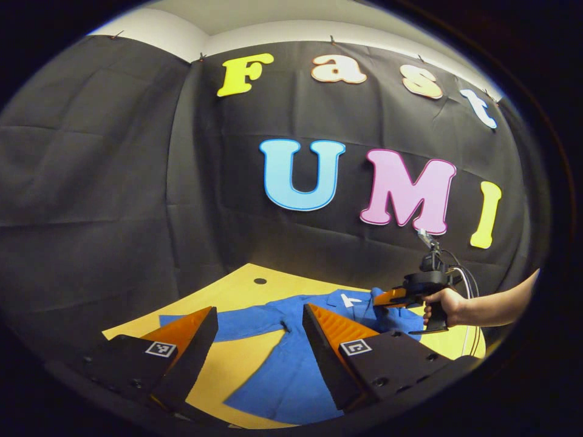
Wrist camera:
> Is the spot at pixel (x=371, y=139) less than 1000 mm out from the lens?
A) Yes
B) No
A) Yes
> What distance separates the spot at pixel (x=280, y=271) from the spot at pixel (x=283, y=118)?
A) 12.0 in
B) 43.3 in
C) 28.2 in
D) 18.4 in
C) 28.2 in
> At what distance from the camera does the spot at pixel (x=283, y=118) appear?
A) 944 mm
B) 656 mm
B) 656 mm
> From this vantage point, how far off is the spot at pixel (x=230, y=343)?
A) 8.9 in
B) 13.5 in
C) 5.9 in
B) 13.5 in
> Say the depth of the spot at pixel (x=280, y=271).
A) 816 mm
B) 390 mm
A) 816 mm
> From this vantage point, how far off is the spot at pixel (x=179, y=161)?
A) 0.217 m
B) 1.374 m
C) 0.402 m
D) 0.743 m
D) 0.743 m
